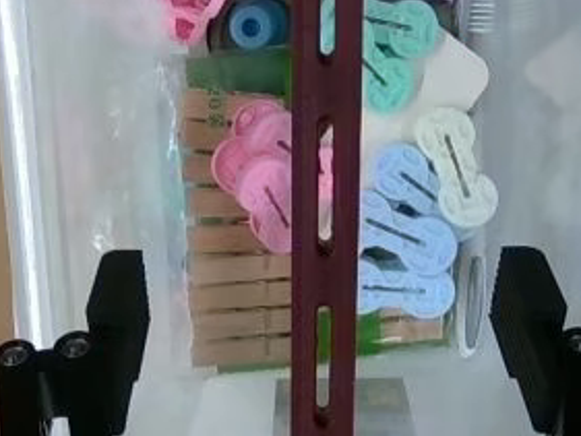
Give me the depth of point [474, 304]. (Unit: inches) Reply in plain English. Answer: About 15.3 inches.
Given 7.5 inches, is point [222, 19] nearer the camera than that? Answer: no
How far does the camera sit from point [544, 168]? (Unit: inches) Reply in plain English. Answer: Roughly 14.6 inches from the viewpoint.
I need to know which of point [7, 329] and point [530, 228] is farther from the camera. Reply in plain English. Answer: Point [7, 329].
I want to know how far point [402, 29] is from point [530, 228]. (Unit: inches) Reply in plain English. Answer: About 4.5 inches.
